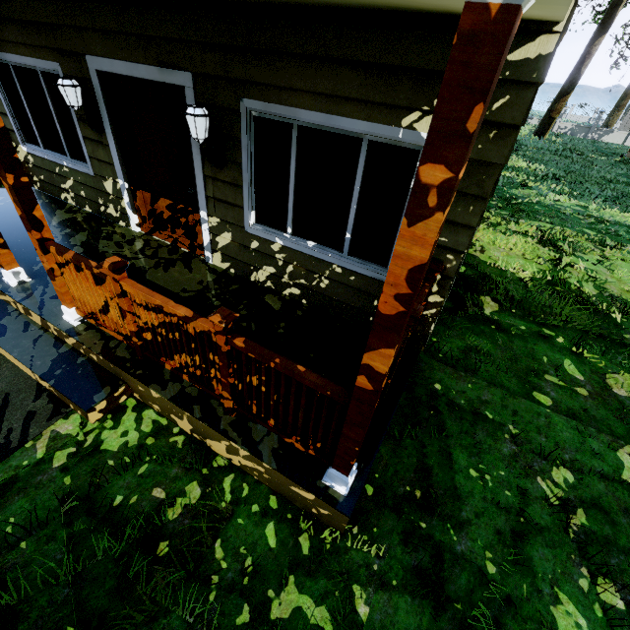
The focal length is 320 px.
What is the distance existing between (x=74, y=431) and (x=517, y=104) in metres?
4.45

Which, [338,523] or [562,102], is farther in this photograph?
[562,102]

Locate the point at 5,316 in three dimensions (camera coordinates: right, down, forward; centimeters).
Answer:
(-357, 2, 363)

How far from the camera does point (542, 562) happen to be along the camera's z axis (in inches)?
95.9

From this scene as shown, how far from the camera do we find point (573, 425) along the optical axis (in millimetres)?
3455

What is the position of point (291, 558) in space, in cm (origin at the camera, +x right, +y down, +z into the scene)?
(-17, 177, 228)

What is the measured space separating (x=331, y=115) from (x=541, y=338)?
14.2ft

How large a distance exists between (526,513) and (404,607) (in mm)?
1356

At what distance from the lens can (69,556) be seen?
2.22 m

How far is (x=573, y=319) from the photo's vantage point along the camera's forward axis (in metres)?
5.20

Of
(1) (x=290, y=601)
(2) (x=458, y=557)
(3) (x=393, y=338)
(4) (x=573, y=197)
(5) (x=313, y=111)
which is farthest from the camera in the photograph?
(4) (x=573, y=197)

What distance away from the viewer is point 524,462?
3.07m

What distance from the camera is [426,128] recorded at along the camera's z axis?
2502mm

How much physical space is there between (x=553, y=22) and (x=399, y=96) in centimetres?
97

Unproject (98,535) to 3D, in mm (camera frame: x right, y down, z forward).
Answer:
(-1550, 1578, 2260)

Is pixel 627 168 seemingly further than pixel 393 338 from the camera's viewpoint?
Yes

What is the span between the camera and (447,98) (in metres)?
0.89

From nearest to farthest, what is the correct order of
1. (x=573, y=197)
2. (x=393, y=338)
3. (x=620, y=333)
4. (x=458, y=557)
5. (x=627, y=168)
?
(x=393, y=338) → (x=458, y=557) → (x=620, y=333) → (x=573, y=197) → (x=627, y=168)

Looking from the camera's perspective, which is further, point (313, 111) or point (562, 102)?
point (562, 102)

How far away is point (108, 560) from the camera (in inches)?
87.4

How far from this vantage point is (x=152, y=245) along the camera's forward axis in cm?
486

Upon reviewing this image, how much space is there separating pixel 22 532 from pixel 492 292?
642cm

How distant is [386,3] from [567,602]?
4291 mm
